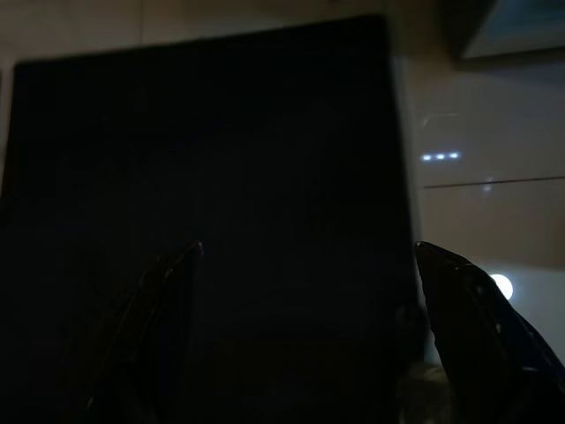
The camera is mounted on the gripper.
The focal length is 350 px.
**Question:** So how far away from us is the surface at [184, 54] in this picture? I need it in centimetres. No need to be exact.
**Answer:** 83 cm.

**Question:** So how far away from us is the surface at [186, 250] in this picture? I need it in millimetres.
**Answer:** 99 mm.

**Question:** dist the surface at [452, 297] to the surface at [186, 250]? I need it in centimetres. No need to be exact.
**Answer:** 7 cm.

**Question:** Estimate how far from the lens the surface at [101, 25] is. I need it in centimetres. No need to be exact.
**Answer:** 86 cm.

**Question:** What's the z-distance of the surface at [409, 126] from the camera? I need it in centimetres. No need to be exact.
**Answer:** 71 cm.

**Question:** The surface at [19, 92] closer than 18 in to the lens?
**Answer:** No.

